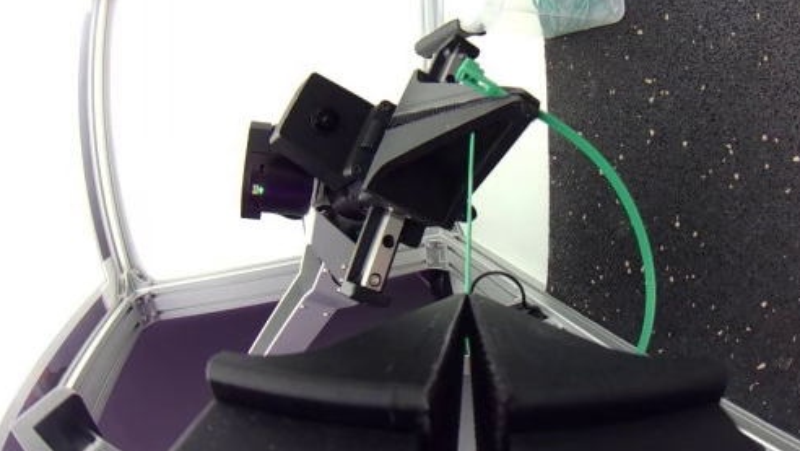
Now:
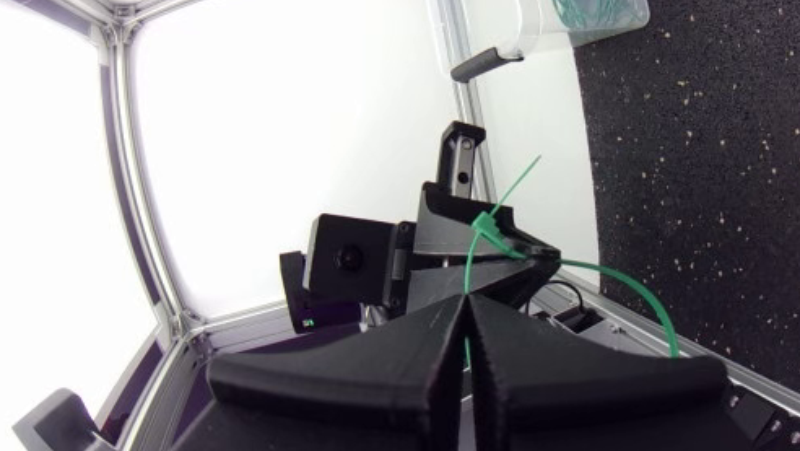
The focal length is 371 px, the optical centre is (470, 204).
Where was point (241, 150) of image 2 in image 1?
[206, 111]
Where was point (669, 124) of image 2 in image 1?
[631, 121]
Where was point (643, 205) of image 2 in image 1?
[597, 203]
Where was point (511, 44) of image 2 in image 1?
[474, 18]
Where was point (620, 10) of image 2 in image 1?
[595, 4]
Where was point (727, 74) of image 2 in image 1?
[697, 74]
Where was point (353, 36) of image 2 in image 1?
[331, 10]
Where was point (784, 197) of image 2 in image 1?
[745, 204]
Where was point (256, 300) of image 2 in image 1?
[205, 267]
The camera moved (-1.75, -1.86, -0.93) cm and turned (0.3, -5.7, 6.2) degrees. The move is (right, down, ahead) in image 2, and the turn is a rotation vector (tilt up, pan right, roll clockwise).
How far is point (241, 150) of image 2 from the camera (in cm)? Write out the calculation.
Match in image 1: (206, 111)
Lens distortion: too large to triangulate
Estimated depth: about 64.0 cm
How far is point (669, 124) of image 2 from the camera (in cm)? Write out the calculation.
Match in image 1: (631, 121)
Lens distortion: too large to triangulate
Estimated depth: about 33.6 cm
